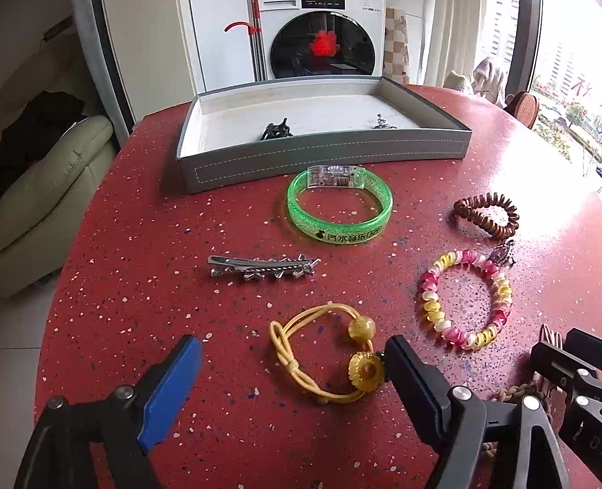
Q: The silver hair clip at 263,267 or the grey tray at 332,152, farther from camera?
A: grey tray
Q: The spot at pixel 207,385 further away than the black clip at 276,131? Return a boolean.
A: false
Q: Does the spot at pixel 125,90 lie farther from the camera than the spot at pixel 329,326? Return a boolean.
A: true
